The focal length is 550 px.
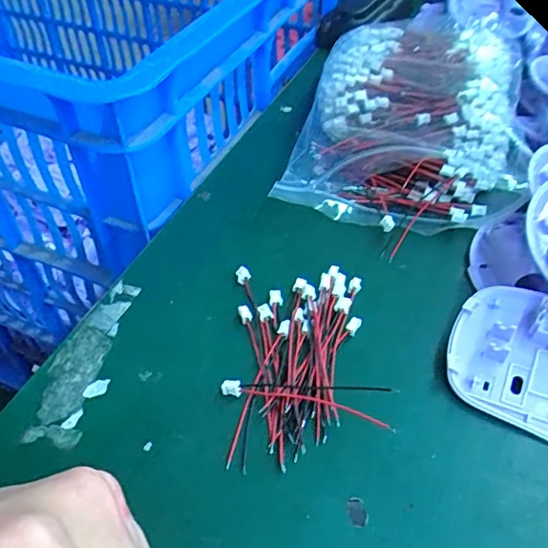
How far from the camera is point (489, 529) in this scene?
0.615 ft

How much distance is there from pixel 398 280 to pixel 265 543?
0.135 metres

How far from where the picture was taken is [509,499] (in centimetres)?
19.4

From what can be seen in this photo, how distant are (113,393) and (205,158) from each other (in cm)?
18.6

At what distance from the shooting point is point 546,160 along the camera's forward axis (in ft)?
0.845

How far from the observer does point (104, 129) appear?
28.0 cm

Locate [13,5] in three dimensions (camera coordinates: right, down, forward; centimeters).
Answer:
(-38.1, -39.4, 80.7)

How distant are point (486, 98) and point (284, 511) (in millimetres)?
246

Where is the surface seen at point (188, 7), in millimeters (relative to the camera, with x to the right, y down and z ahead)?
(-108, -338, 698)

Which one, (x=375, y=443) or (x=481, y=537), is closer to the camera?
(x=481, y=537)

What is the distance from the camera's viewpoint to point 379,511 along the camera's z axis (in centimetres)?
19.3

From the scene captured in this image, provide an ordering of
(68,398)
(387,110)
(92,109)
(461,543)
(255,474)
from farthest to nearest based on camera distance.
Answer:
(387,110) → (92,109) → (68,398) → (255,474) → (461,543)

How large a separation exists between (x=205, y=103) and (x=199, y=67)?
0.035 metres

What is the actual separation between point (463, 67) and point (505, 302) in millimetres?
173

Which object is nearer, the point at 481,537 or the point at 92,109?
the point at 481,537

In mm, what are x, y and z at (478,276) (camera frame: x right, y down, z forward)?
(99, 1, 267)

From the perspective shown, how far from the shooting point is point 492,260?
10.42 inches

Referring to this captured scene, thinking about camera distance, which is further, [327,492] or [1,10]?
[1,10]

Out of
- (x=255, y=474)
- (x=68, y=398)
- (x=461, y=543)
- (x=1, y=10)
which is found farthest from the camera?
(x=1, y=10)

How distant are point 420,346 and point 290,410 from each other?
0.065 metres

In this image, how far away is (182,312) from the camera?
0.862ft

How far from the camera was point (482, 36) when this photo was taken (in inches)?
13.85

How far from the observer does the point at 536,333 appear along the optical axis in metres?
0.218
